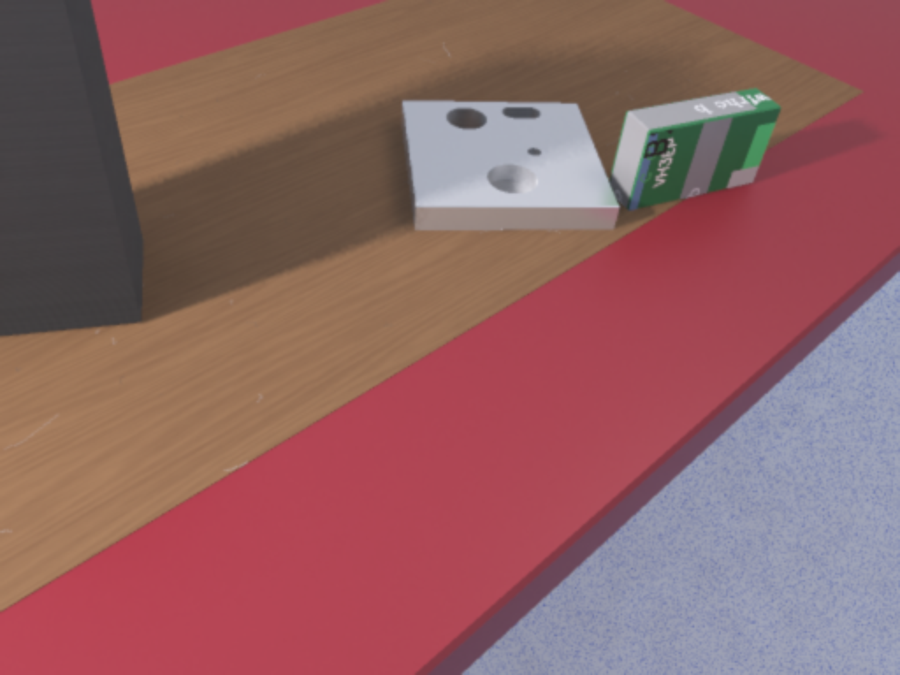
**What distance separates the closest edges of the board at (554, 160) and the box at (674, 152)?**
0.004m

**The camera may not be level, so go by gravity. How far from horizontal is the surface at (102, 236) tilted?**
90 deg

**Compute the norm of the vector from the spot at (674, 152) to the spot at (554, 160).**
0.056m

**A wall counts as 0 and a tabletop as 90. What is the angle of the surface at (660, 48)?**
90 deg

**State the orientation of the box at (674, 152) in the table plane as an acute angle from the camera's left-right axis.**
25 deg

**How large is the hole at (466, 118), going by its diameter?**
0.021m

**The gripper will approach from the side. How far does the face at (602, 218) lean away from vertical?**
0 deg

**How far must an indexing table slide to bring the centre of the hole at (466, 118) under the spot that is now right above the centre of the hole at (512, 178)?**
0.056m

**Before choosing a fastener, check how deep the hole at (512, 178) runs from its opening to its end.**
0.009m

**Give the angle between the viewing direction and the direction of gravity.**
46 deg

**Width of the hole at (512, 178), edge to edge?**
0.024m

